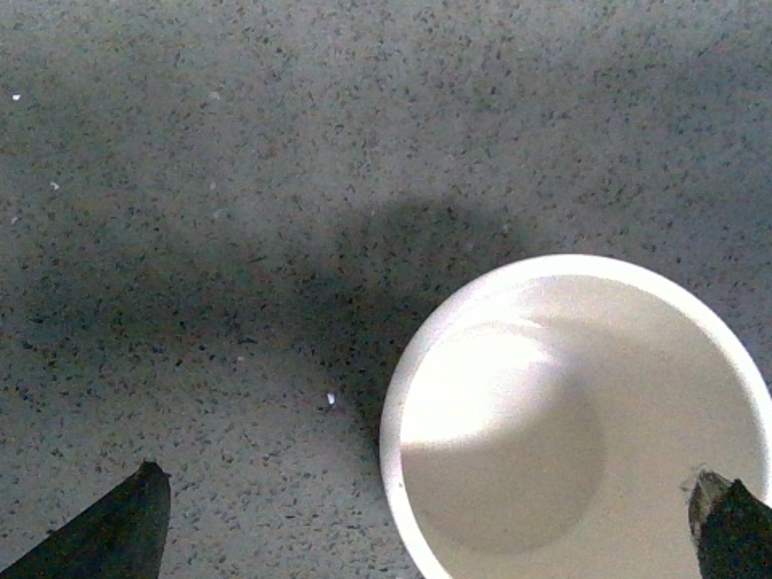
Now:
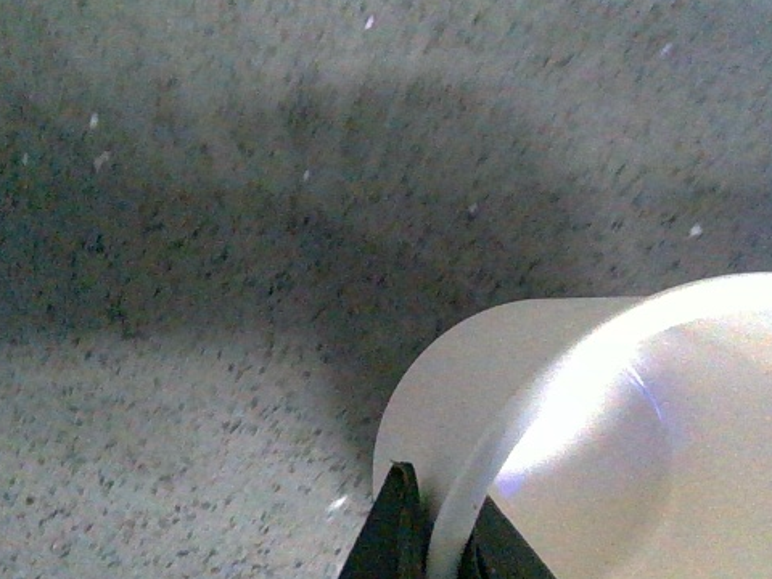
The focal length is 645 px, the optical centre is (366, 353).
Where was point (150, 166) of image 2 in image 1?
[255, 212]
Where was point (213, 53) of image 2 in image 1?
[297, 130]
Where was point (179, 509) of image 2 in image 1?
[286, 476]
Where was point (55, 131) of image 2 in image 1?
[186, 193]
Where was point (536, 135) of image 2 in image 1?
[548, 167]
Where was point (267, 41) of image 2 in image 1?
[337, 118]
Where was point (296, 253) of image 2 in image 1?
[369, 268]
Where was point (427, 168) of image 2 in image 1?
[465, 197]
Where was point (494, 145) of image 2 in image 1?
[516, 177]
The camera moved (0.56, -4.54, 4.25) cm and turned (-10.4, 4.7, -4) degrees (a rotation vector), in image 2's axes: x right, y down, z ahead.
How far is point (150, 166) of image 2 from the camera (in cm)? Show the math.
In image 1: (255, 212)
Lens distortion: small
With the camera's turn undone = (255, 212) rotated by (10.4, -4.7, 4) degrees = (206, 69)
Shift in y = 69 - 166 = -97 px
Pixels from centre = 69 - 353 = -284 px
Depth = (focal length · move down - pixels from centre · move ahead) / shift = (645 · (-4.54) - (-284) · 4.25) / (-97) = (-2928.3 - (-1207)) / (-97) = -1721.3 / (-97) = 17.7 cm
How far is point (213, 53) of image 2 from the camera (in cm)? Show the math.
In image 1: (297, 130)
Lens distortion: small
With the camera's turn undone = (297, 130) rotated by (10.4, -4.7, 4) degrees = (256, -22)
Shift in y = -22 - 53 = -75 px
Pixels from centre = -22 - 353 = -375 px
Depth = (focal length · move down - pixels from centre · move ahead) / shift = (645 · (-4.54) - (-375) · 4.25) / (-75) = (-2928.3 - (-1593.75)) / (-75) = -1334.55 / (-75) = 17.8 cm
